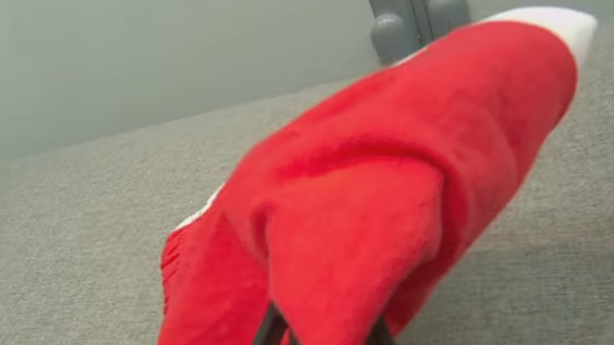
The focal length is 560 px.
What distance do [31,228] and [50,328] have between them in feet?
0.328

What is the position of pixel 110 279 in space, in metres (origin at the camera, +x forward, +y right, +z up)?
(0.286, -0.102, -0.056)

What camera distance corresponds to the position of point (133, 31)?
0.633m

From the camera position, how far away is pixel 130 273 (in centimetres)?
28.4

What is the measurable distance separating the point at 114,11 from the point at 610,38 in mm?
499

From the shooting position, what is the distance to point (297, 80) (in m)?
0.654

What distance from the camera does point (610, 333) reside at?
0.175 metres

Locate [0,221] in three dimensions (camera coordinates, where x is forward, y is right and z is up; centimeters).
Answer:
(38.0, -21.0, -3.3)

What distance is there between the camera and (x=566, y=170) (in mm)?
226

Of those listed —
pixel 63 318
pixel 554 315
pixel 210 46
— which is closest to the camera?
pixel 554 315

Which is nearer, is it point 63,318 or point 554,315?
point 554,315

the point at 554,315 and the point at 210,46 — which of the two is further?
the point at 210,46

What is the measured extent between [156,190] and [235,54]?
34.0 cm

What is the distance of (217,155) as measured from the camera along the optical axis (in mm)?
331

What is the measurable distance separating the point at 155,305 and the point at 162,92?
0.473m

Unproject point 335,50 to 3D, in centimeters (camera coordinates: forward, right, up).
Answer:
(62.2, 3.3, 12.9)

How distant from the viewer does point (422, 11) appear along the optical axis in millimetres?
579

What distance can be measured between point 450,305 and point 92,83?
1.985 feet

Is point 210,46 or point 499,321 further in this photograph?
point 210,46

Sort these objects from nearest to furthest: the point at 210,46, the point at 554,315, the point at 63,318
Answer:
the point at 554,315, the point at 63,318, the point at 210,46

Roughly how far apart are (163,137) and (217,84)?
12.16 inches

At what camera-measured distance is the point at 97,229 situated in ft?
1.066

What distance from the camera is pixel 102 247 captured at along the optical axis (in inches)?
12.20
